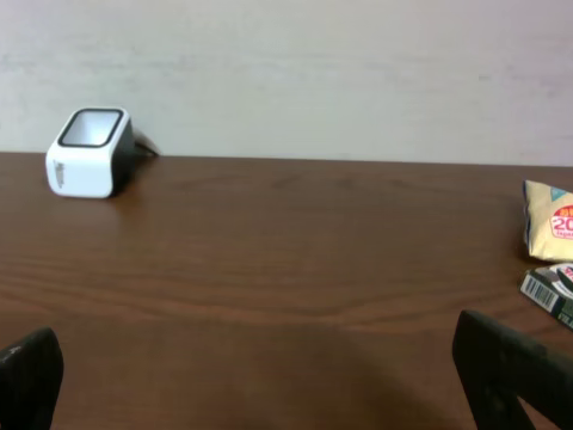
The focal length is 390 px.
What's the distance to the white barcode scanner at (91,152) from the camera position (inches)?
18.1 inches
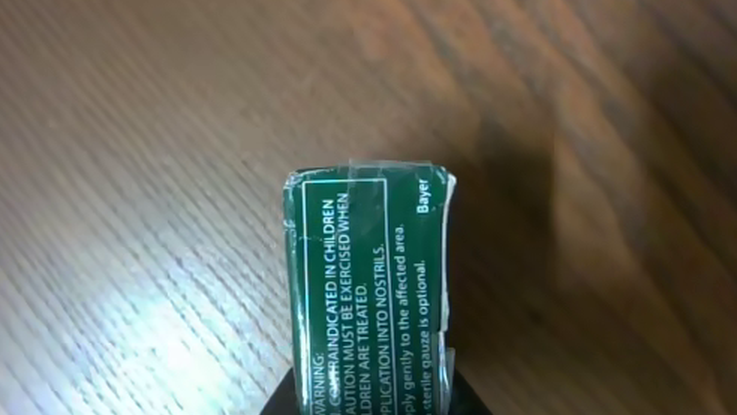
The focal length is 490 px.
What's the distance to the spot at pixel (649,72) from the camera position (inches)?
5.4 inches
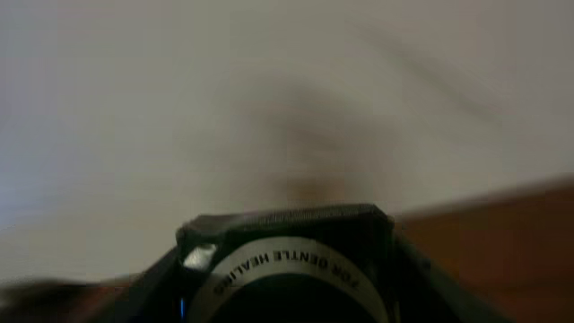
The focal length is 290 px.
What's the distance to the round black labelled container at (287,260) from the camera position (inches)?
2.8 inches
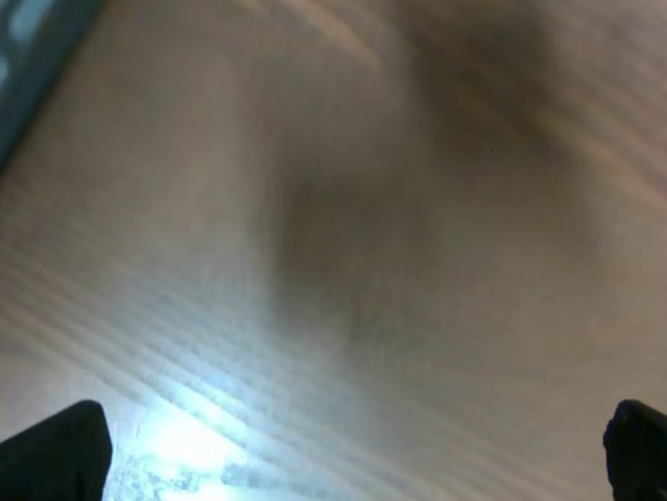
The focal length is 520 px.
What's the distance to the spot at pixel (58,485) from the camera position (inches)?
3.2 inches
